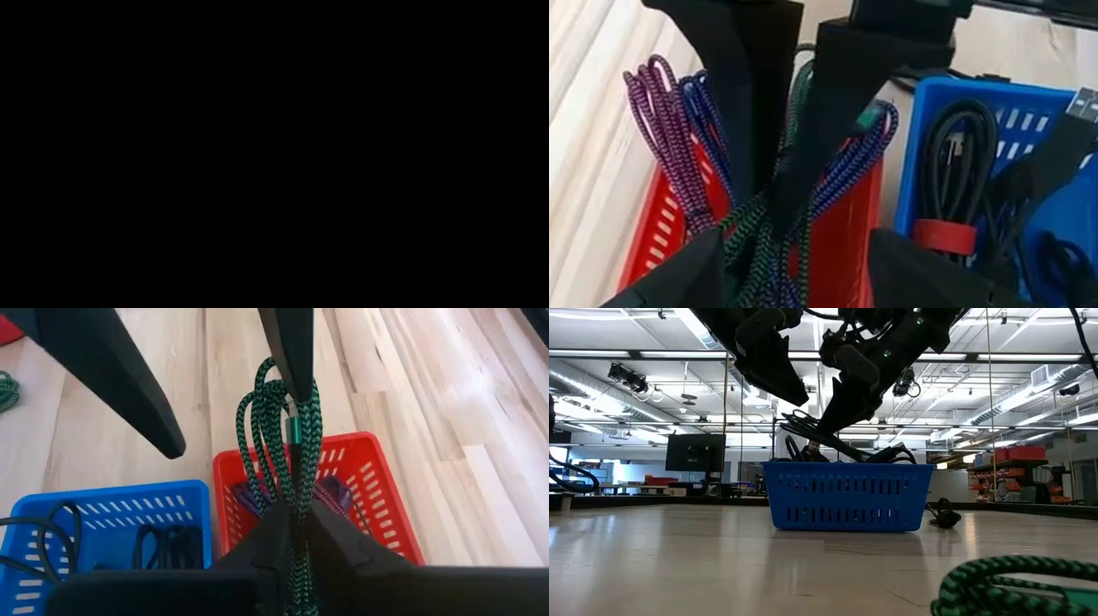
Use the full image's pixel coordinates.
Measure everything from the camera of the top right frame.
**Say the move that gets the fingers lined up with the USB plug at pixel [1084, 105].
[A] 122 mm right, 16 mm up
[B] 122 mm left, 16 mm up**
[A] 122 mm right, 16 mm up

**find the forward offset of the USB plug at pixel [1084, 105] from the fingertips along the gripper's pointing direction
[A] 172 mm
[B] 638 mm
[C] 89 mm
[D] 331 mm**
[C] 89 mm

